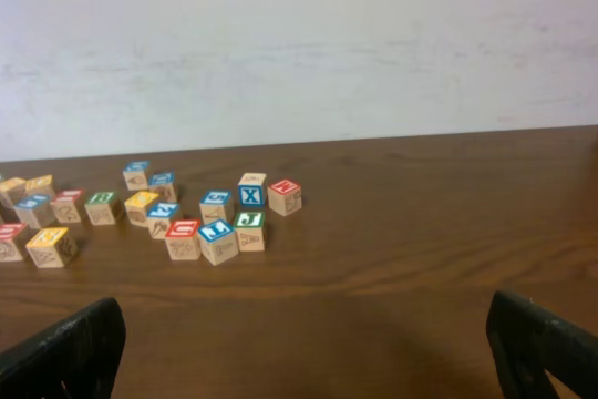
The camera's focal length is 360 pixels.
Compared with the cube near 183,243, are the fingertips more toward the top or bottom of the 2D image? bottom
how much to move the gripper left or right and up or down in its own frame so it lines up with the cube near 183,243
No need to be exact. left: 12 centimetres, down: 12 centimetres
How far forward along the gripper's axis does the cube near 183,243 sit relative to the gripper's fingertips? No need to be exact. 24 centimetres
